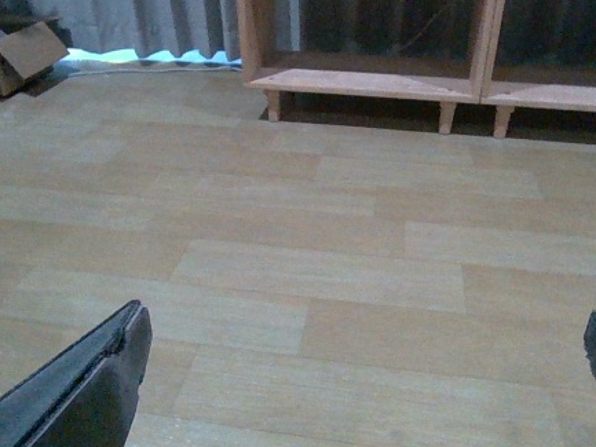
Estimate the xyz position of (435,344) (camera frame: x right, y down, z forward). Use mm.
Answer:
(201, 177, 800)

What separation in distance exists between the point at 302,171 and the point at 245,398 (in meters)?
0.63

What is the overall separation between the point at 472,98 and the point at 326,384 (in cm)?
92.2

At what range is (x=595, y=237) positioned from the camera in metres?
1.01

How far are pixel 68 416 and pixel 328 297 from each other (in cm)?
81.8

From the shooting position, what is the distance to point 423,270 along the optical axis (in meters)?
0.94

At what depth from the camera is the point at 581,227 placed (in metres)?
1.04

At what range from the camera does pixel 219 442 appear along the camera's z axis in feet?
2.23

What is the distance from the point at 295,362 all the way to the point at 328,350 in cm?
5.2

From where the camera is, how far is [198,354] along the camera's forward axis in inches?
31.28

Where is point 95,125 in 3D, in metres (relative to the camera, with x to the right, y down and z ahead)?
(-0.538, -0.261, 1.471)

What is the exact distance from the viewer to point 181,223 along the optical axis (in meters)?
1.07

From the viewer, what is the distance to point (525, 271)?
3.060 feet

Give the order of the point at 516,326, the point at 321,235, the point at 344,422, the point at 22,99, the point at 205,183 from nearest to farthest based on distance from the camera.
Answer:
1. the point at 344,422
2. the point at 516,326
3. the point at 321,235
4. the point at 205,183
5. the point at 22,99

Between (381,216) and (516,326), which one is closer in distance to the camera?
(516,326)

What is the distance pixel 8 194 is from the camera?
116.9 cm

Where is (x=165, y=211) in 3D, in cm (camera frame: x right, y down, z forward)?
(-26.3, -2.5, 110.7)

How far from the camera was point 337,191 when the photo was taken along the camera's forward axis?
3.825ft

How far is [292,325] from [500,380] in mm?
305

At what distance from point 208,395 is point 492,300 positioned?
46.3 centimetres

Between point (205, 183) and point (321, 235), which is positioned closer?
point (321, 235)

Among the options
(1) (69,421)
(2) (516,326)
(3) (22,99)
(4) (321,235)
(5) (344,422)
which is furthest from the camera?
(3) (22,99)

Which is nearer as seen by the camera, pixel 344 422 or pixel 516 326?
pixel 344 422
